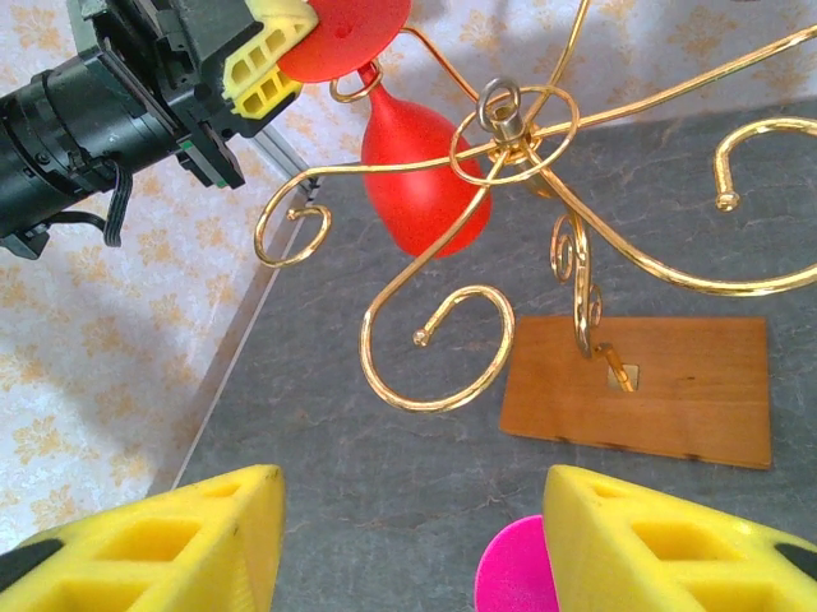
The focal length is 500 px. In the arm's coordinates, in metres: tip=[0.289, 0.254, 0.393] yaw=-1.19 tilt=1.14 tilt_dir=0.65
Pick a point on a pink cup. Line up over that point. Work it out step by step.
Pink cup: pixel (515, 579)
Going straight down, the gripper lands at: (671, 608)
Gap right in the picture: about -0.069 m
Gap up in the picture: about 0.010 m
Picture right, in the arm's axes = (cos(yaw), sin(yaw)) = (cos(-1.19), sin(-1.19)) = (0.372, -0.928)
Picture up, in the arm's axes = (-sin(yaw), cos(yaw)) = (0.928, 0.372)
Move = gap right * picture right + gap up * picture up = -0.069 * (0.372, -0.928) + 0.010 * (0.928, 0.372) = (-0.016, 0.068) m
Target = tip + move = (0.289, 0.254) + (-0.016, 0.068) = (0.273, 0.322) m
Distance to move = sqrt((-0.016)^2 + 0.068^2) = 0.070 m
Lined up to begin with (within 0.02 m)? 0.070 >= 0.02, so no
